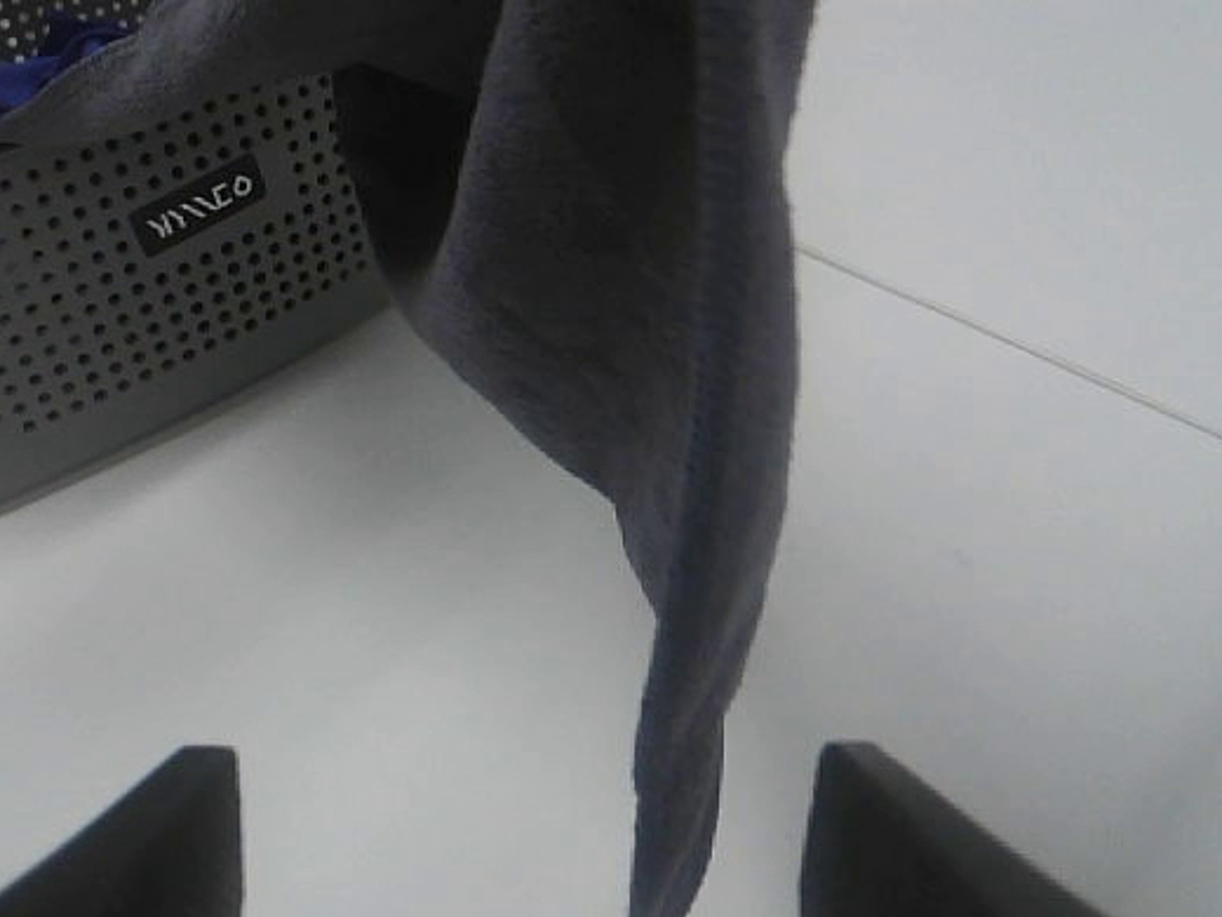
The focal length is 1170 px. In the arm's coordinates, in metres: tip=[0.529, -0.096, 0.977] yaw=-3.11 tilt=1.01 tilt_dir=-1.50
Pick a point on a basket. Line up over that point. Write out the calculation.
Basket: pixel (78, 262)
Where the gripper would land: below the picture
Error right in the picture ≈ -0.172 m
Error up in the picture ≈ 0.305 m
Picture right, in the arm's axes = (cos(yaw), sin(yaw)) = (cos(-3.11), sin(-3.11)) = (-1.000, -0.032)
Picture up, in the arm's axes = (-sin(yaw), cos(yaw)) = (0.032, -1.000)
Move = error right * picture right + error up * picture up = -0.172 * (-1.000, -0.032) + 0.305 * (0.032, -1.000) = (0.182, -0.299) m
Goal = tip + move = (0.529, -0.096) + (0.182, -0.299) = (0.711, -0.395) m
Distance to move = sqrt(0.182^2 + (-0.299)^2) = 0.350 m
Already lined up (within 0.02 m)? 0.350 >= 0.02, so no
